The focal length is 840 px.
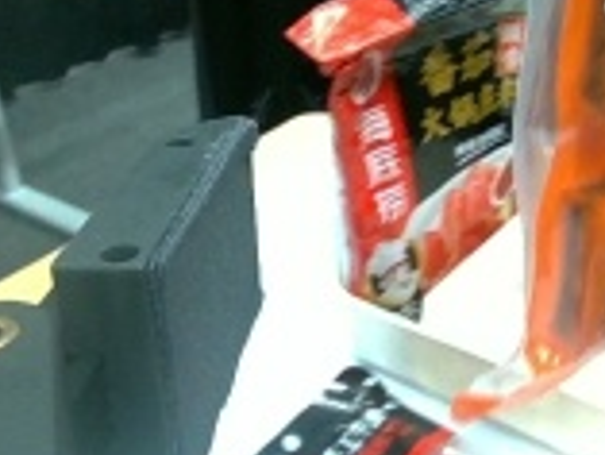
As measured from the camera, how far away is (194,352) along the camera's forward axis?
86 millimetres

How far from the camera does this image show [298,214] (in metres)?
0.622

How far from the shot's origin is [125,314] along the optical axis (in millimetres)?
77

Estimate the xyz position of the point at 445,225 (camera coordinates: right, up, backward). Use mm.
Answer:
(78, 1, -446)

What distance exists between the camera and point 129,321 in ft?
0.252

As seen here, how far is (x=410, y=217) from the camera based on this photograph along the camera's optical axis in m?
0.430

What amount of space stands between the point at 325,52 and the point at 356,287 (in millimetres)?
132

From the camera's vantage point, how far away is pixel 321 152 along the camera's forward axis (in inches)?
27.93

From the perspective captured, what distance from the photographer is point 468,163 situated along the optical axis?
0.444 m

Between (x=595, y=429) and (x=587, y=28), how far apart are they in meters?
0.228

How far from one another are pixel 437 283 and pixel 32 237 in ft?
5.267

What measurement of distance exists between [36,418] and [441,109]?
0.380 m

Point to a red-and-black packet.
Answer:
(418, 144)

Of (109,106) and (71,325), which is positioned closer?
(71,325)

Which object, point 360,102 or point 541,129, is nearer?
point 541,129

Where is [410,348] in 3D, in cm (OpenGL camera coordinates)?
(5.6, -6.2, -42.4)

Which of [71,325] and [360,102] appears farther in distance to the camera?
[360,102]

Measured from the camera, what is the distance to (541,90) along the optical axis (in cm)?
20.8
